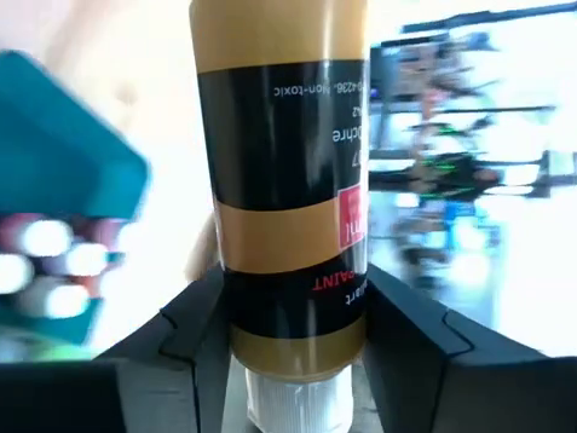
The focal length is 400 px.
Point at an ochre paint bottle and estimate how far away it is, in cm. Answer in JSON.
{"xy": [283, 182], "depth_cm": 7.2}
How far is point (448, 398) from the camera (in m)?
0.061
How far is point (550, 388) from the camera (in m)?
0.043
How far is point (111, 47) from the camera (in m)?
0.446
